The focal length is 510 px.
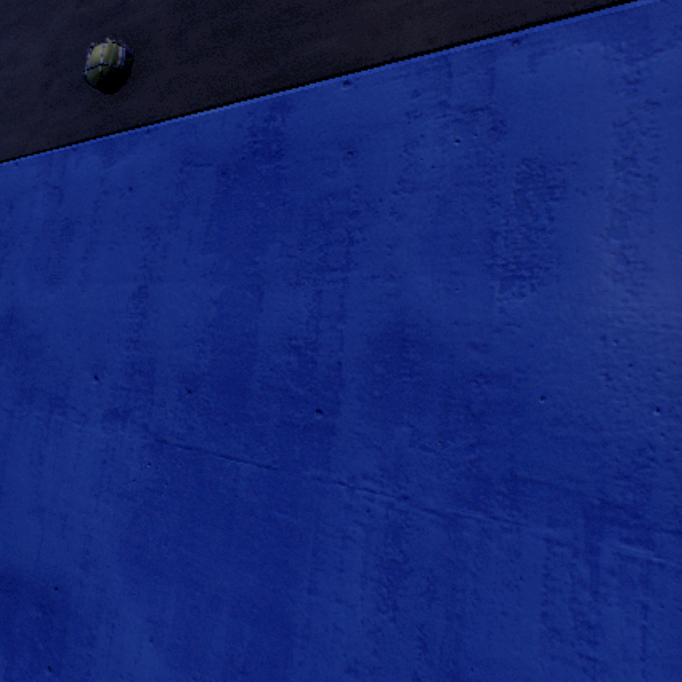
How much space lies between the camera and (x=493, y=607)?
2.27 meters

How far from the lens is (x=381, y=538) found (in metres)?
2.60

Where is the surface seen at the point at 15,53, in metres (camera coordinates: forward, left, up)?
(5.70, 3.65, 3.24)

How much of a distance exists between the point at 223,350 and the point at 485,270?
1.74 meters

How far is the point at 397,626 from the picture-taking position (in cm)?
250

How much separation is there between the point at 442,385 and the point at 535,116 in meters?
1.40

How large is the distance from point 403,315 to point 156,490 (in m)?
2.06

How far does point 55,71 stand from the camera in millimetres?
5128

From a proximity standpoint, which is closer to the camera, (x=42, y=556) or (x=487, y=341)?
(x=487, y=341)

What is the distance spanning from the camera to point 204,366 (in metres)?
3.41

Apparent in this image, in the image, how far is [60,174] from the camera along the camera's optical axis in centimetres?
477

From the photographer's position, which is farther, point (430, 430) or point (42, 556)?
point (42, 556)

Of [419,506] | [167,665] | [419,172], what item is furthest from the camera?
[167,665]

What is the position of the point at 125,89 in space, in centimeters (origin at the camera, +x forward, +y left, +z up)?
(439, 186, 220)

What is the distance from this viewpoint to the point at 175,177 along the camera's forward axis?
3.85 metres

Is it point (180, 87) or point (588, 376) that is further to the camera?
point (180, 87)

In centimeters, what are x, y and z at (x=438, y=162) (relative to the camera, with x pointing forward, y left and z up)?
(267, -53, 96)

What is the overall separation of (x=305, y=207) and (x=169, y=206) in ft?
4.27

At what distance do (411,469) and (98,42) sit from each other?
192 inches

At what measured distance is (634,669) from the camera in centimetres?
198

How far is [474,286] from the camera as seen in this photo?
97.8 inches

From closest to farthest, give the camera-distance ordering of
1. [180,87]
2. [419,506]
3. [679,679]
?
[679,679]
[419,506]
[180,87]

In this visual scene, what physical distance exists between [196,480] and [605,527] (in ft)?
7.61
